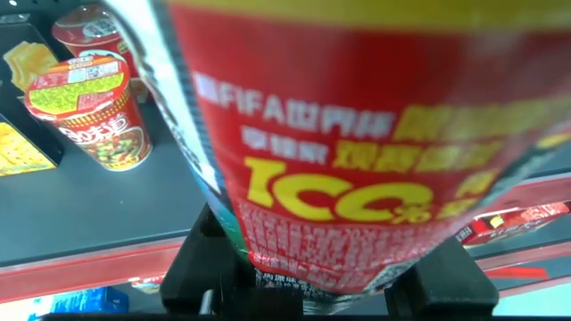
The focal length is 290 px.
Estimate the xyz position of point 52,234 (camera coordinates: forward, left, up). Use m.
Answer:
(0.308, 0.245, -0.075)

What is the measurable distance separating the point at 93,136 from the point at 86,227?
100 mm

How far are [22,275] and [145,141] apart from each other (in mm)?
179

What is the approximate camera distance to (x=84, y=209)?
325 millimetres

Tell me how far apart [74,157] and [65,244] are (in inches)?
4.62

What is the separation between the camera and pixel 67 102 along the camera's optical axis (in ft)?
0.892

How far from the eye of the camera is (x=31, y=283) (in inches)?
11.79

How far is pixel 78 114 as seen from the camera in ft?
0.861

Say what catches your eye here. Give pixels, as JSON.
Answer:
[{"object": "red canister", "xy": [358, 142]}]

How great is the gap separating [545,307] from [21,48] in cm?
159.0

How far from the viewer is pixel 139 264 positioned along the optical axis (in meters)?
0.310

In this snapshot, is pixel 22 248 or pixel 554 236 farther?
pixel 554 236

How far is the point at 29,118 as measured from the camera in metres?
0.320

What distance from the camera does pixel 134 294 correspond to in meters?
0.633

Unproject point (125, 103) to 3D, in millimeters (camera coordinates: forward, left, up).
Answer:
(294, 159, 60)

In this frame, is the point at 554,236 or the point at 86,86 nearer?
the point at 86,86

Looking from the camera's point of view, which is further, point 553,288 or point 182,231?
point 553,288

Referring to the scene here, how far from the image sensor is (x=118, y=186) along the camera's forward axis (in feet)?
1.120
